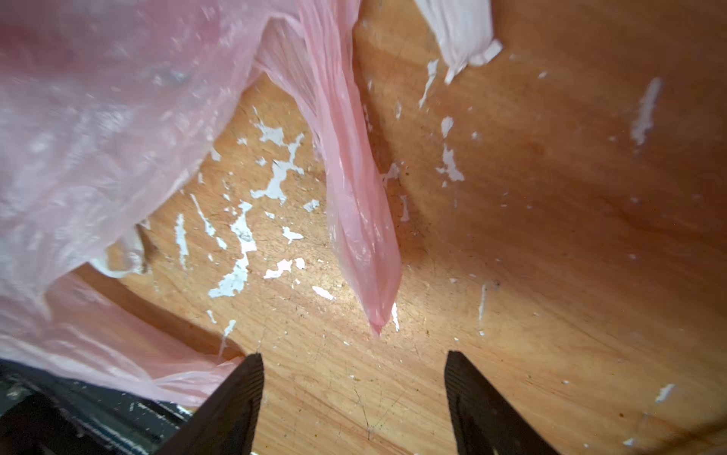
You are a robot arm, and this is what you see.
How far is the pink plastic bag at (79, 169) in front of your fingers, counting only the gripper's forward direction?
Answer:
9.5 centimetres
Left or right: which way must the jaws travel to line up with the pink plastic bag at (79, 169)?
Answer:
left
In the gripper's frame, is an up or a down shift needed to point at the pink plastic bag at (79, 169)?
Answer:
up
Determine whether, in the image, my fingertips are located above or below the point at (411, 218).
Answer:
below
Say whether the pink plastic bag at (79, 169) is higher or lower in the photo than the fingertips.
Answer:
higher
